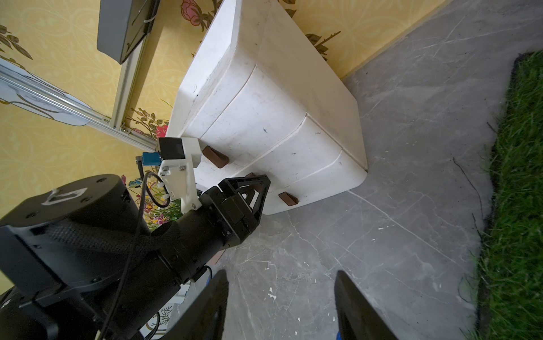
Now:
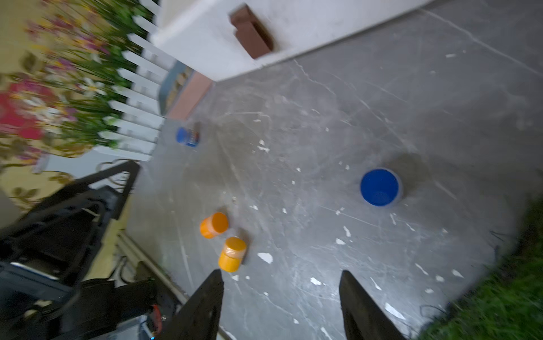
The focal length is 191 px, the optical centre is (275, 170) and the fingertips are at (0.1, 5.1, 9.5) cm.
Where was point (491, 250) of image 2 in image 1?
out of view
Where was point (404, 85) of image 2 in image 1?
[359, 248]
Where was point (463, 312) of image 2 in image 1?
out of view
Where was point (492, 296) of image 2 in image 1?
out of view
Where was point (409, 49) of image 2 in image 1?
[357, 221]
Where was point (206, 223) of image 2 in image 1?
out of view
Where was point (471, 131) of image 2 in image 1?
[408, 290]
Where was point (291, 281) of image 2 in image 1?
out of view
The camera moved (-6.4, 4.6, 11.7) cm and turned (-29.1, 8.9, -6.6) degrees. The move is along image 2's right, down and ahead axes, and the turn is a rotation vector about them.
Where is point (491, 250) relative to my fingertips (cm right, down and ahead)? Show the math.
In image 1: out of view, so can't triangulate
Depth by eye: about 14.8 cm
Right of the camera: about 16.8 cm
Down from the camera: about 5.8 cm
From the fingertips = (right, down, depth) - fingertips = (16.8, 5.8, 14.8) - (0.1, 5.1, 9.5) = (16.7, 0.7, 5.3) cm
Between the fingers? no
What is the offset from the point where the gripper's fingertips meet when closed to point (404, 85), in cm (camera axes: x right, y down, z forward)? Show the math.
In image 1: (359, 248)
Lens distortion: small
With the camera's turn undone = (359, 248) rotated by (29.1, -8.9, 6.6) degrees = (317, 152)
Parallax in x = 317 - 404 = -87 px
Pixels from centre = 317 - 275 = 42 px
Depth = (focal length * move right - pixels from centre * move ahead) / parallax = (191 * (-6.4) - 42 * 11.7) / (-87) = (-1222.4 - 491.4) / (-87) = -1713.8 / (-87) = 19.7 cm
Right of the camera: about 13.3 cm
Down from the camera: about -8.2 cm
From the fingertips = (right, down, depth) - fingertips = (13.3, -8.2, 19.7) - (0.1, 5.1, 9.5) = (13.2, -13.3, 10.2) cm
Between the fingers? no
